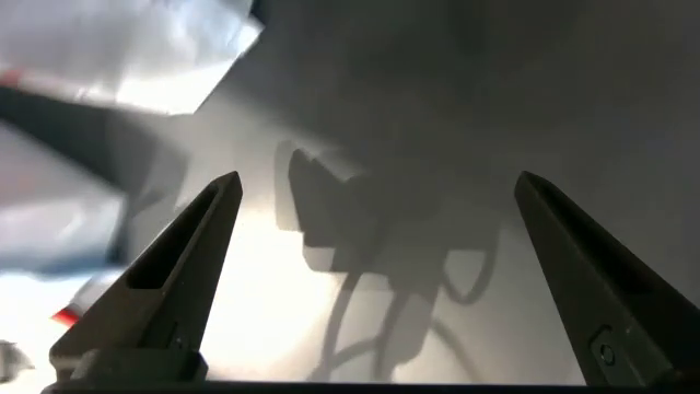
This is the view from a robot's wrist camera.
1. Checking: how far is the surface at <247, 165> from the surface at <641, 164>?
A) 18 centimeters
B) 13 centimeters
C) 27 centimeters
A)
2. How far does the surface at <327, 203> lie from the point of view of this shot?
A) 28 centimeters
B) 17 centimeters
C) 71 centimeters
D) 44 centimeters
B)
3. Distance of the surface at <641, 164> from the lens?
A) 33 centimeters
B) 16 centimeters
B)
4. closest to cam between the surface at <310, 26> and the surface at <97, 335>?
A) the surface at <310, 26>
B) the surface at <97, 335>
B)
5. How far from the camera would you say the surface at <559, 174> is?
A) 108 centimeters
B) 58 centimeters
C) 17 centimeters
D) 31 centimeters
C)
